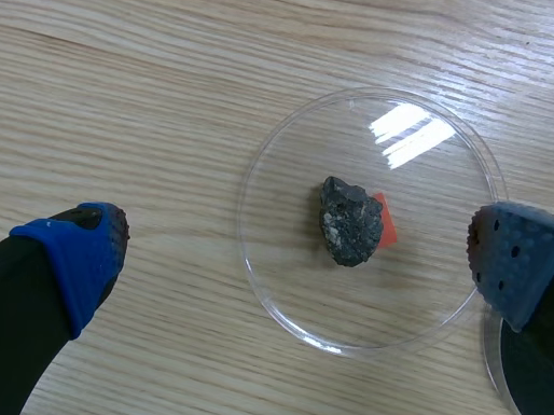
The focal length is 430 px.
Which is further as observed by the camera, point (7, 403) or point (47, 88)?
point (47, 88)

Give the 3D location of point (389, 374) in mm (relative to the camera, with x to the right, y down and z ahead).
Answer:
(42, 63, 158)

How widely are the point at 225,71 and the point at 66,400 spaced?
14.2cm

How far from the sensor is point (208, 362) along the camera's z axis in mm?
159

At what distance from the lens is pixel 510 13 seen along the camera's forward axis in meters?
0.164

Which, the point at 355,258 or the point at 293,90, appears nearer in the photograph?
the point at 355,258

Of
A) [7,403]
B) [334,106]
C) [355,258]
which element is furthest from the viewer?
[334,106]

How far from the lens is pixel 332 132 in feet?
0.532

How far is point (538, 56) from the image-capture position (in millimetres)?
163

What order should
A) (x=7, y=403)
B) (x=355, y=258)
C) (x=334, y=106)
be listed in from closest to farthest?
(x=7, y=403), (x=355, y=258), (x=334, y=106)

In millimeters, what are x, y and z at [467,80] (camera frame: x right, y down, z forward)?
(71, -48, 163)

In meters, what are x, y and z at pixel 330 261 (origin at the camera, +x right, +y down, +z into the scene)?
(0.020, 0.020, 0.159)

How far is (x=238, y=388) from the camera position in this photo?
0.158m

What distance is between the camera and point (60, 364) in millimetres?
159

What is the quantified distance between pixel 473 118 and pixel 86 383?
0.588 feet

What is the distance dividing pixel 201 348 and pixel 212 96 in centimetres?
9.7

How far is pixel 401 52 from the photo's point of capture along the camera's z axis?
0.164 m

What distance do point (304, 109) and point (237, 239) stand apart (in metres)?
0.056

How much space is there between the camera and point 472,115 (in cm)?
16.2

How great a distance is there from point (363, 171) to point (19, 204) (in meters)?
0.134

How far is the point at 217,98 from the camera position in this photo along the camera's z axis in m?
0.163

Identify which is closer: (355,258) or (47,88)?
(355,258)

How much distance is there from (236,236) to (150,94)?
6.5 centimetres
